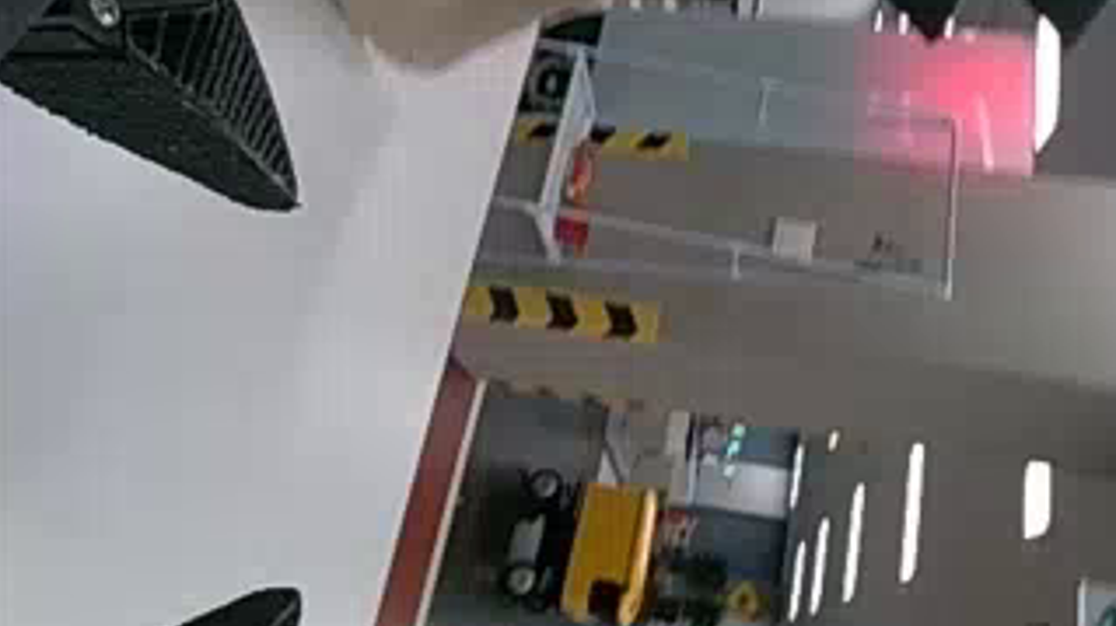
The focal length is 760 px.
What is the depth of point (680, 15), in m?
2.68
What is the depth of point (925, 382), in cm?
226.0
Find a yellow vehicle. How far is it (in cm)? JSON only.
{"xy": [585, 529], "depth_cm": 415.6}
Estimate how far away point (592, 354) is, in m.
2.56
